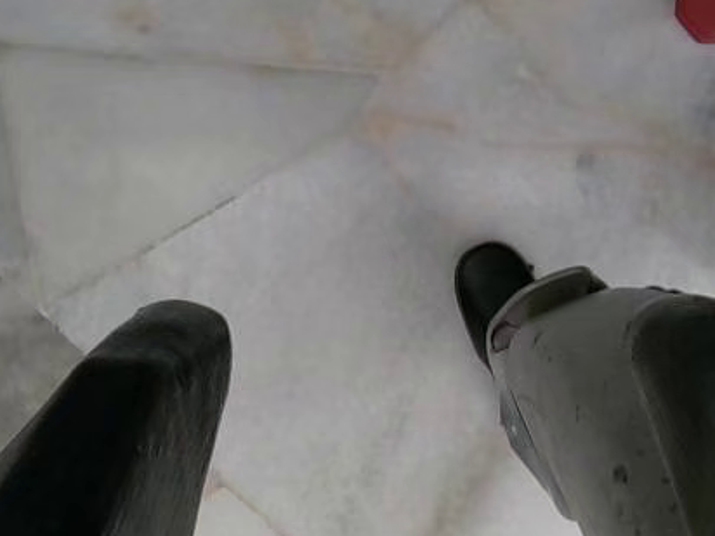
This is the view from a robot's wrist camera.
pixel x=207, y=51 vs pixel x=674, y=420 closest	pixel x=674, y=420
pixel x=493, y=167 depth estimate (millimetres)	604
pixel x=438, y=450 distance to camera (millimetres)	625
